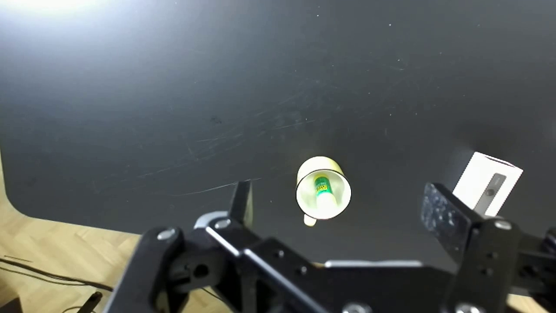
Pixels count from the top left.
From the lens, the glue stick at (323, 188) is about 21.6 in away.
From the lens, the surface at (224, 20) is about 21.3 in away.
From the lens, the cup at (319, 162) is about 22.5 in away.
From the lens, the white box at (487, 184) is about 22.4 in away.
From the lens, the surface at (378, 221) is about 25.7 in away.
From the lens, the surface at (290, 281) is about 3.2 in away.
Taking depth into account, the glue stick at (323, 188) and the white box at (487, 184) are 11.6 in apart.
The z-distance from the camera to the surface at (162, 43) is 22.0 in.
